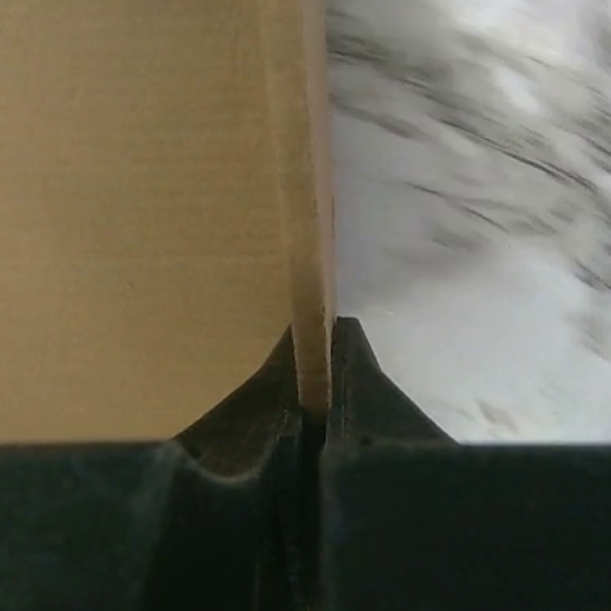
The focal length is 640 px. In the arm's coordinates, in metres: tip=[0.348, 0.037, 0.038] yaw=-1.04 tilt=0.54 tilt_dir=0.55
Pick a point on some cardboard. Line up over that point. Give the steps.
Cardboard: at (79, 235)
Spot straight below the gripper: (336, 292)
Gap right in the picture ≈ -0.062 m
Gap up in the picture ≈ 0.020 m
Picture right, in the arm's axes = (cos(yaw), sin(yaw)) = (cos(-1.04), sin(-1.04)) = (0.506, -0.862)
Picture up, in the arm's axes = (-sin(yaw), cos(yaw)) = (0.862, 0.506)
Move = gap right * picture right + gap up * picture up = -0.062 * (0.506, -0.862) + 0.020 * (0.862, 0.506) = (-0.014, 0.064) m
Target = tip + move = (0.348, 0.037) + (-0.014, 0.064) = (0.334, 0.101) m
Length of the move = sqrt((-0.014)^2 + 0.064^2) = 0.066 m
Lined up to begin with (within 0.02 m)? 0.066 >= 0.02, so no
